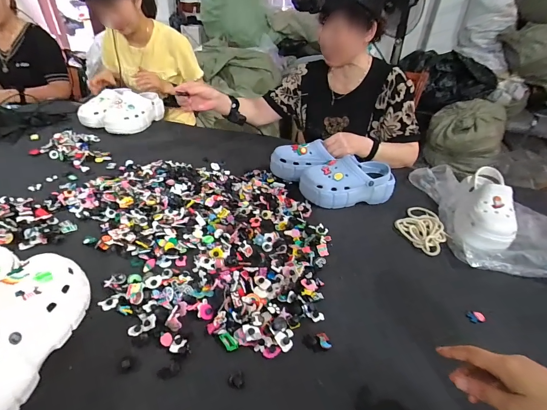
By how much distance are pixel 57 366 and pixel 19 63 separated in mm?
1632

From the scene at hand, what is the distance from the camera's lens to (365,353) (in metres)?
0.512

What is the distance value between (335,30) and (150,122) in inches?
28.66

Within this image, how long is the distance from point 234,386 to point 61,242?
0.490 m

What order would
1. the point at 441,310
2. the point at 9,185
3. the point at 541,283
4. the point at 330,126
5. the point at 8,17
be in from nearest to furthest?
the point at 441,310 < the point at 541,283 < the point at 9,185 < the point at 330,126 < the point at 8,17

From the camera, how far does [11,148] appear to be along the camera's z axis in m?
0.960

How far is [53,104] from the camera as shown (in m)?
1.151

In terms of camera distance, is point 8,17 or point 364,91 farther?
point 8,17

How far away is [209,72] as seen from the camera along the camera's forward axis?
220.7 cm

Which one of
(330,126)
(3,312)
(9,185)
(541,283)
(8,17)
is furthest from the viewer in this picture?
(8,17)

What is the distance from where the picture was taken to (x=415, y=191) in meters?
0.870

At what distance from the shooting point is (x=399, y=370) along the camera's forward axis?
478 millimetres

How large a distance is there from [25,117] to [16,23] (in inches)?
26.36

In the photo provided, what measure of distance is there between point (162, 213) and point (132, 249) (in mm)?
115

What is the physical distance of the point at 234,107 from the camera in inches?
36.90

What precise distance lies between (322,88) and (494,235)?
67.6 centimetres

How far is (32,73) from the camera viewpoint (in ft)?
4.842

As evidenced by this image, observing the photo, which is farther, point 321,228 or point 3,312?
point 321,228

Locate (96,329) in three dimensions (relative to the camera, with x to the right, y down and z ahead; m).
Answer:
(-0.294, 0.206, 0.498)

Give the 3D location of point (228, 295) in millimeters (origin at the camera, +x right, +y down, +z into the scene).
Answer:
(-82, 163, 542)

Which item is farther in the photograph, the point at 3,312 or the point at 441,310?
the point at 441,310

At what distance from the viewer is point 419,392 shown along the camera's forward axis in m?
0.454

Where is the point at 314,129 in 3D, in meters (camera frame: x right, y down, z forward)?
(0.150, -0.274, 1.096)
